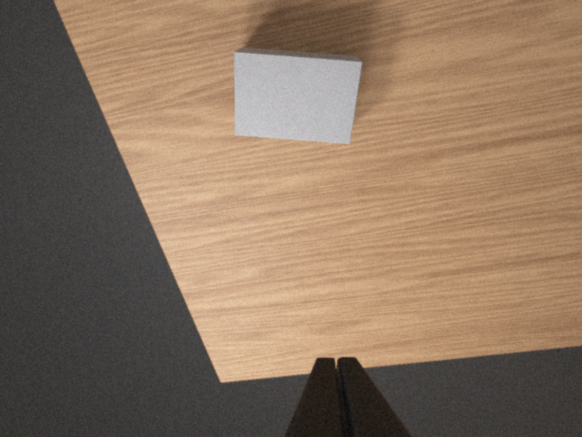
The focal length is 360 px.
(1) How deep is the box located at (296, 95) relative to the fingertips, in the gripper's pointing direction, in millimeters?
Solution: 290 millimeters
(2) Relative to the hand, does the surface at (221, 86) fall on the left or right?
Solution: left
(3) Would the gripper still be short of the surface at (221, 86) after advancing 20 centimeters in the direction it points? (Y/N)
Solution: Y
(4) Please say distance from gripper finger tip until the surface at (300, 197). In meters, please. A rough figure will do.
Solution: 0.36 meters
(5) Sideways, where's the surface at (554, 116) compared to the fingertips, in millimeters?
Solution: right by 278 millimeters
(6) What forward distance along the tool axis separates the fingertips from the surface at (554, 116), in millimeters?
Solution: 330 millimeters
